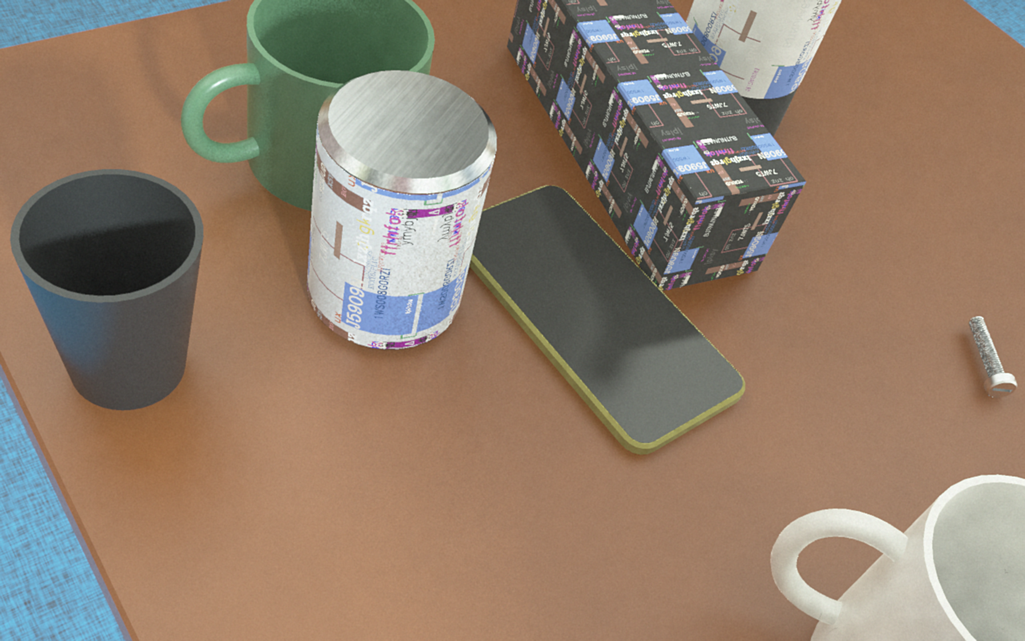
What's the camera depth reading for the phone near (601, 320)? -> 20.8 in
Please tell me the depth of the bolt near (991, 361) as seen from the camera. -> 21.9 in
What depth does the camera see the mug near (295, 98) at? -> 19.5 in
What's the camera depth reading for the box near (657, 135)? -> 20.9 in
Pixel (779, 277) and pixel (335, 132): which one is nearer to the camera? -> pixel (335, 132)
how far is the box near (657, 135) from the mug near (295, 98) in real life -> 6.9 in
